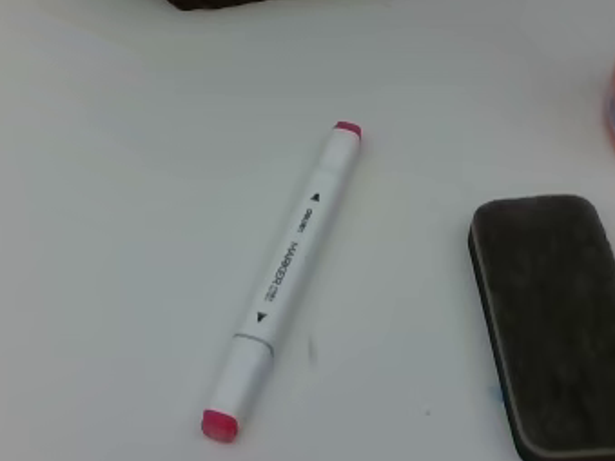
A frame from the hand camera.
### Not the pixel distance, the real one: how far is the point at (298, 244) from the point at (147, 360)? Give it in centimetres. Answer in JSON.
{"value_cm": 7.9}

### Estimate depth: the point at (541, 236). Give it in centimetres. Answer in JSON.
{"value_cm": 45.3}

### What is the depth value of the point at (71, 322)? Give it in centimetres. Answer in JSON.
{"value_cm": 44.8}

### Which one's further back, the point at (532, 187) or the point at (233, 362)? Answer in JSON.
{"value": "point at (532, 187)"}

### Less than 21 centimetres between the lens and the point at (77, 191)? Answer in JSON.
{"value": false}

### Find the depth of the point at (298, 244). Give it in centimetres. Answer in JSON.
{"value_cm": 46.0}

### What distance is the point at (147, 360) from the camera at? Give it in centimetres. Answer in JSON.
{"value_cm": 43.8}

